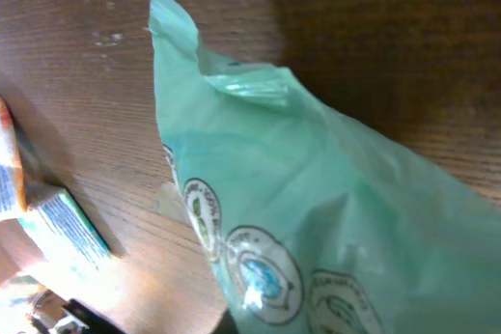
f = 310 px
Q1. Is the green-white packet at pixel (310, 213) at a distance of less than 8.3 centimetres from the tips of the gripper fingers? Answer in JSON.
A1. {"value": true}

